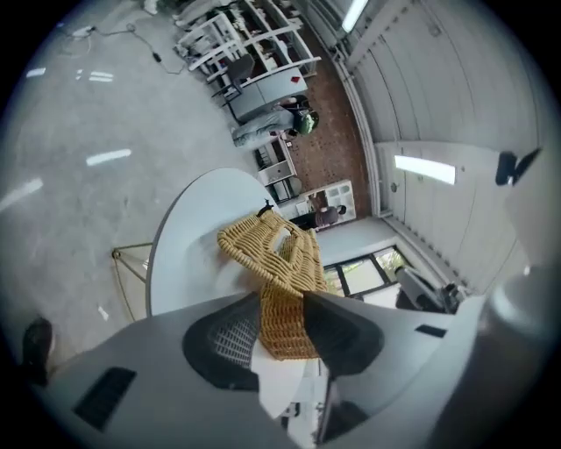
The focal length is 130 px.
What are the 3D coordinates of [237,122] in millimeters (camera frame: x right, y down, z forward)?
(-922, -2115, 2237)

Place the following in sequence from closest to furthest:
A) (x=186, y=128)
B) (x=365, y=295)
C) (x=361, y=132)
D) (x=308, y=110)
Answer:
(x=186, y=128) < (x=308, y=110) < (x=365, y=295) < (x=361, y=132)

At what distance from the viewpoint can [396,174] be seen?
7.321 feet

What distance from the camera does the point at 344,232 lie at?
3311 mm

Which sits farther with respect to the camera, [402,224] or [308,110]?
[402,224]

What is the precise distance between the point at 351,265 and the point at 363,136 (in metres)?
2.949

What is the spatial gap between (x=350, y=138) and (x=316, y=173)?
116.9cm

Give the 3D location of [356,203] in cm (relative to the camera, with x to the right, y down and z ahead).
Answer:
(199.1, -59.8, 329.1)

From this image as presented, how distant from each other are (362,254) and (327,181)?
196.8cm

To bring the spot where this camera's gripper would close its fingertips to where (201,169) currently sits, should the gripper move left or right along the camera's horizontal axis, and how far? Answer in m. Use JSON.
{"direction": "left", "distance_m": 0.742}

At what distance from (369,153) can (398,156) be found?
0.929 meters

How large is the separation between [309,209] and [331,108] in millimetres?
2379

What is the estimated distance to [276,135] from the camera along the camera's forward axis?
2284 millimetres

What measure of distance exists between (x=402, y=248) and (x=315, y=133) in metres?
3.224

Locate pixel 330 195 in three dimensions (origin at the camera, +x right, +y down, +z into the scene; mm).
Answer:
(1125, -694, 3013)

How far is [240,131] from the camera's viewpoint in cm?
172.9

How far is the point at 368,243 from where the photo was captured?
2695 millimetres

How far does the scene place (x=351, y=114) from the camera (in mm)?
2287

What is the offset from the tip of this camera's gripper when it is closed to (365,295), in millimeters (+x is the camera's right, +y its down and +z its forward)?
(1535, 1267, 1935)

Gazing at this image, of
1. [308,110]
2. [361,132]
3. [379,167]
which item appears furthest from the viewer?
[379,167]

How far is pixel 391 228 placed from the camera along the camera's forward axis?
271.3 cm

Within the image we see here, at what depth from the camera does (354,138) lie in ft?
8.349

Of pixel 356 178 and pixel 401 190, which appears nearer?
pixel 401 190

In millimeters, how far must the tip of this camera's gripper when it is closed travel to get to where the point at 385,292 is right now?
2884

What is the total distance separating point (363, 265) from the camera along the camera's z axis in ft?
8.654

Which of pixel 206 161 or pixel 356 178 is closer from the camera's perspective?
pixel 206 161

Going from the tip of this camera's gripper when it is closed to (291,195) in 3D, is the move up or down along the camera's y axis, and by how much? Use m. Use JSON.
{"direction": "up", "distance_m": 0.748}
